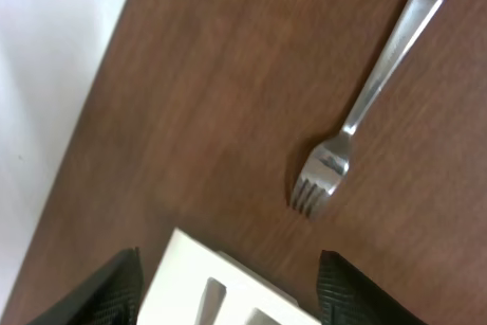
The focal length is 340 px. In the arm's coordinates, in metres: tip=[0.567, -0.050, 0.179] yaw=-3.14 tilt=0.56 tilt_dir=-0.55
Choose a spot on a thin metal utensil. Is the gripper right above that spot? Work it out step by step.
Thin metal utensil: pixel (326, 166)
Where the gripper would land: (340, 159)
Gap right in the image ~ -0.009 m
Gap up in the image ~ -0.006 m
Image right, in the arm's axes = (cos(yaw), sin(yaw)) = (cos(-3.14), sin(-3.14)) = (-1.000, -0.002)
Image up, in the arm's axes = (-sin(yaw), cos(yaw)) = (0.002, -1.000)
Move = gap right * image right + gap up * image up = -0.009 * (-1.000, -0.002) + (-0.006) * (0.002, -1.000) = (0.009, 0.006) m
Goal = tip + move = (0.567, -0.050) + (0.009, 0.006) = (0.576, -0.044) m
Distance to move = sqrt(0.009**2 + 0.006**2) = 0.011 m
Lined up (within 0.02 m)? 0.011 < 0.02, so yes
